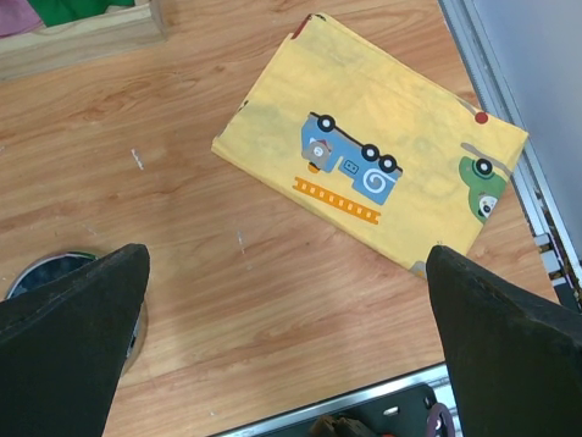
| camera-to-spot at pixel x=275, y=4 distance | 0.538 metres |
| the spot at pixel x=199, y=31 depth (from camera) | 0.538 metres |
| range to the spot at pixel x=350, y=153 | 0.490 metres |
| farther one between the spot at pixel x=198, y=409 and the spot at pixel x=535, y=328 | The spot at pixel x=198, y=409 |
